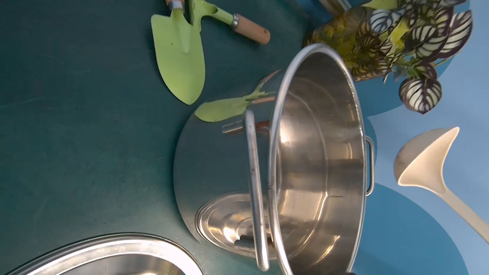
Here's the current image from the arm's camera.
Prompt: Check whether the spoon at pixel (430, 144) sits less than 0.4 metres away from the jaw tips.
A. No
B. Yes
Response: B.

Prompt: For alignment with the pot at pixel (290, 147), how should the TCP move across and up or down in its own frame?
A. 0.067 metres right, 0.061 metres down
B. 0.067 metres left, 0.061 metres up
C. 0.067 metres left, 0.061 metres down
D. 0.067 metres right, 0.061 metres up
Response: A.

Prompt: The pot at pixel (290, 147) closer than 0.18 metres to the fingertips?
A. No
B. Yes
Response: A.

